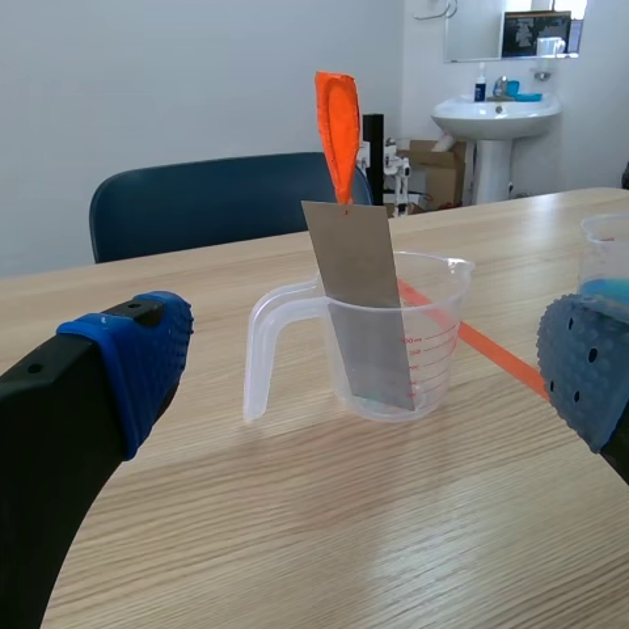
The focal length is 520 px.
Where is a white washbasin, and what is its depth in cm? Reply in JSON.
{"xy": [467, 118], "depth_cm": 216.2}
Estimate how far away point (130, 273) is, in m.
0.585
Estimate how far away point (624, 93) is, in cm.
215.5
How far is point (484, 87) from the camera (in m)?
2.413
